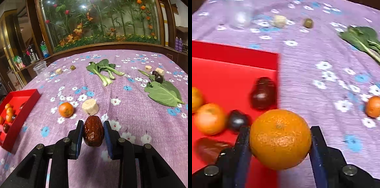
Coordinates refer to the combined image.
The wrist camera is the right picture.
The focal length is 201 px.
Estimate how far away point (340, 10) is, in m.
0.626
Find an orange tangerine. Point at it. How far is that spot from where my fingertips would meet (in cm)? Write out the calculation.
Where the fingertips would meet: pixel (280, 131), depth ≈ 13.1 cm
Orange tangerine: pixel (280, 139), depth ≈ 9.9 cm
Ahead = object depth - fingertip depth = 9.9 - 13.1 = -3.2 cm
Right of the fingertips ≈ 0.0 cm
Down from the fingertips ≈ -0.4 cm
Distance = sqrt(ahead^2 + right^2 + down^2) = sqrt((-3.2)^2 + 0.0^2 + (-0.4)^2) = 3.2 cm
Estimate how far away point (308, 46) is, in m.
0.409
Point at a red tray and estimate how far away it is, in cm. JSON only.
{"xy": [203, 48], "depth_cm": 30.3}
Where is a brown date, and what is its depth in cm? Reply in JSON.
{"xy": [209, 148], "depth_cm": 18.0}
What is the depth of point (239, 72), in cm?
30.9
